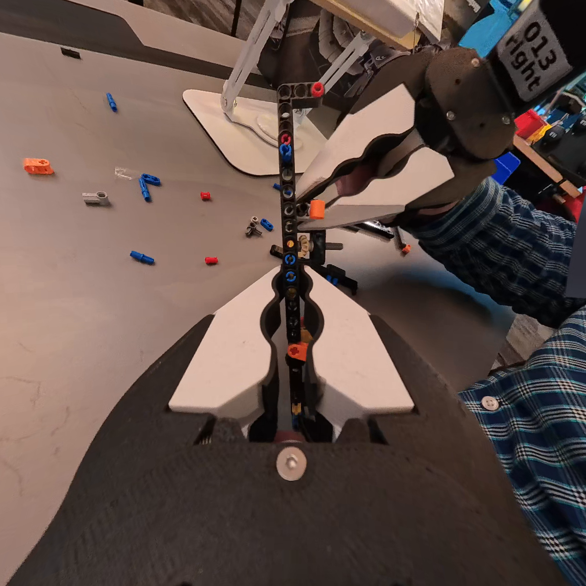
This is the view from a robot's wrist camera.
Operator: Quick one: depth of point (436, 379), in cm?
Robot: 7.0 centimeters
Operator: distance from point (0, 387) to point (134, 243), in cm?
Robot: 11.4 centimeters
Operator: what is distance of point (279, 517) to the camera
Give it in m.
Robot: 0.042 meters
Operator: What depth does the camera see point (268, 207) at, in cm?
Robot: 28.5 centimeters
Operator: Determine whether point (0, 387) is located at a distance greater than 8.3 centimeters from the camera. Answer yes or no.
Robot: Yes
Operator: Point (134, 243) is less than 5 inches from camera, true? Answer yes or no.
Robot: No
